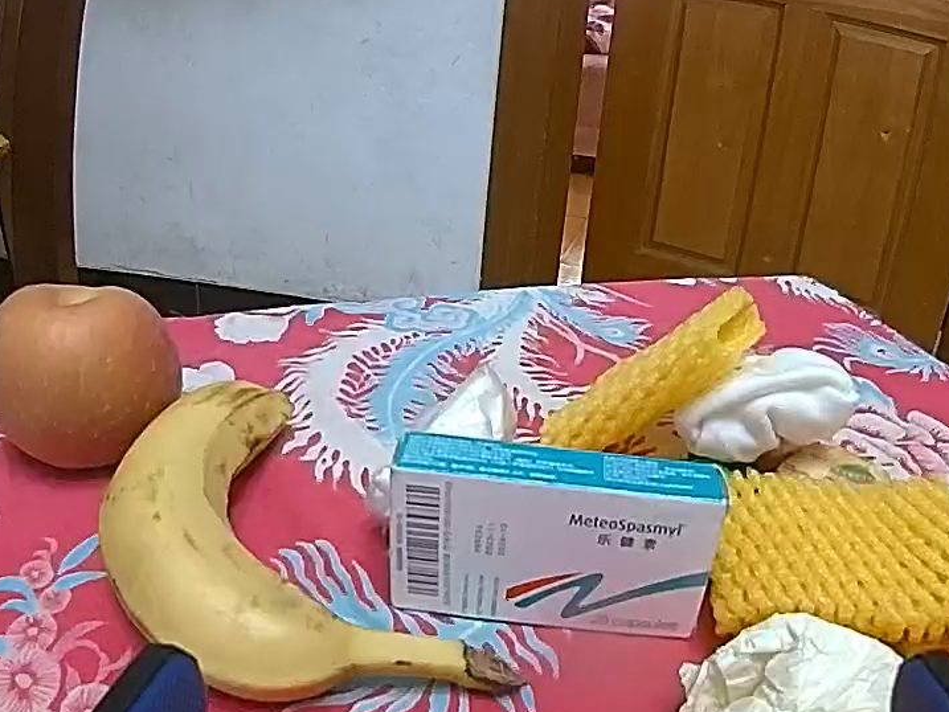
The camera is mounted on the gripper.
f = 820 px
**Question:** The white tissue wad located at (788,399) — how long is it?
Options: 0.9 centimeters | 6.2 centimeters | 3.3 centimeters | 1.7 centimeters
**Answer:** 6.2 centimeters

**Question:** Is the white tissue wad located at (788,399)'s width under 1.6 centimeters?
Options: Yes | No
**Answer:** No

**Question:** Between the banana and the white tissue wad located at (788,399), which is at greater depth?
Options: the white tissue wad | the banana
**Answer:** the white tissue wad

